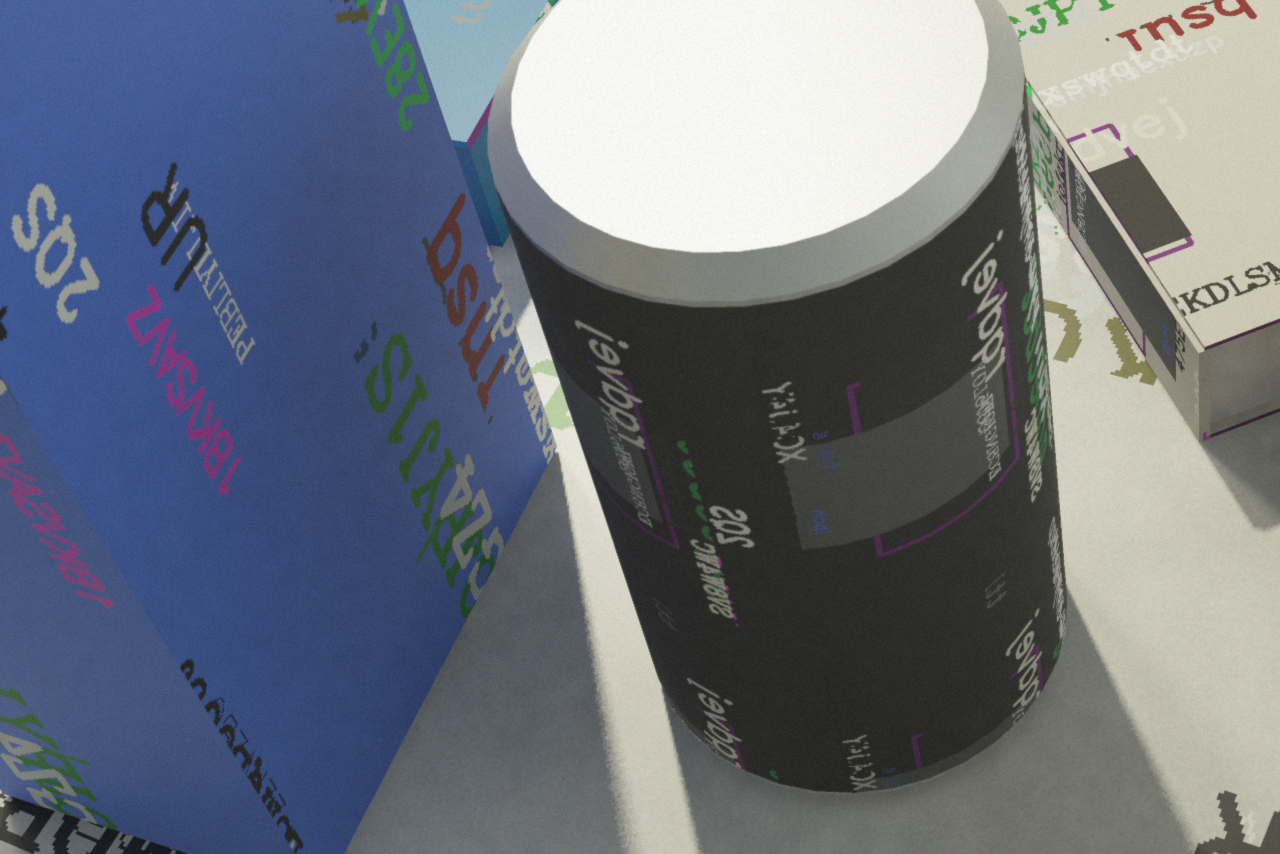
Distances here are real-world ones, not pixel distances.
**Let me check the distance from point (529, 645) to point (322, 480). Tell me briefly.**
Roughly 2.5 in.

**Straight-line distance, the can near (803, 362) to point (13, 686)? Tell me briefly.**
About 5.4 in.

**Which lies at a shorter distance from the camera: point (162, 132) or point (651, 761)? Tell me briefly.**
It's point (162, 132).

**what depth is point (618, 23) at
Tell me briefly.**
I'd say 11.8 in.

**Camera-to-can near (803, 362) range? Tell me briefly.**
Somewhere near 11.1 in.

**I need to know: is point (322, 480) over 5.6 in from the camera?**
Yes.

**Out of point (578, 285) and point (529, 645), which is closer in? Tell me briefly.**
Closer: point (578, 285)

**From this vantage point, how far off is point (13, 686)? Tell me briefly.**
Around 13.8 in.

